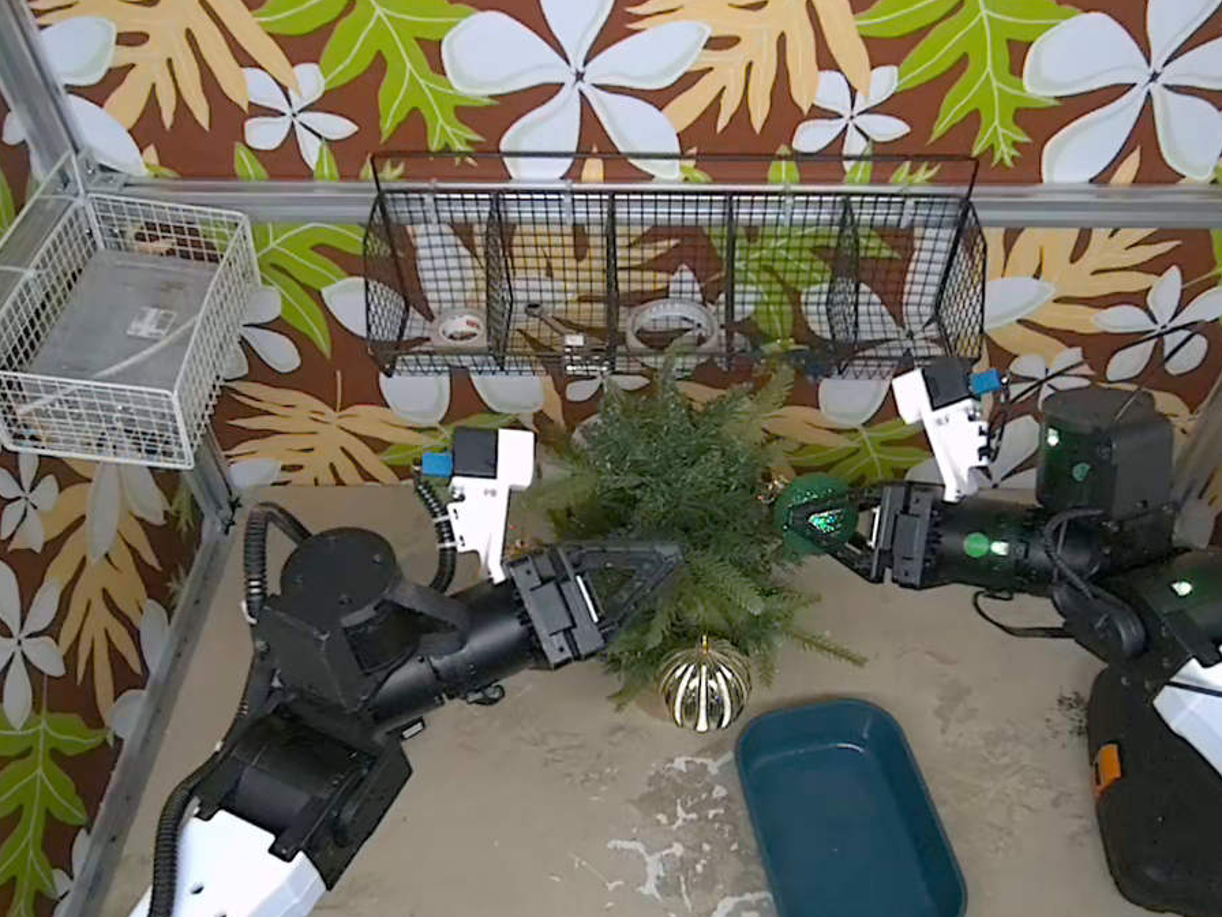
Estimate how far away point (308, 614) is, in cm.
47.1
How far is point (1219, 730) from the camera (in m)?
0.499
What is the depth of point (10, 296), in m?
0.810
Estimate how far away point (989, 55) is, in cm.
86.2
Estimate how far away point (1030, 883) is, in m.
0.926
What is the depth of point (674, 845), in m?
0.947
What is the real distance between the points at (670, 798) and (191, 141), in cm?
76.2
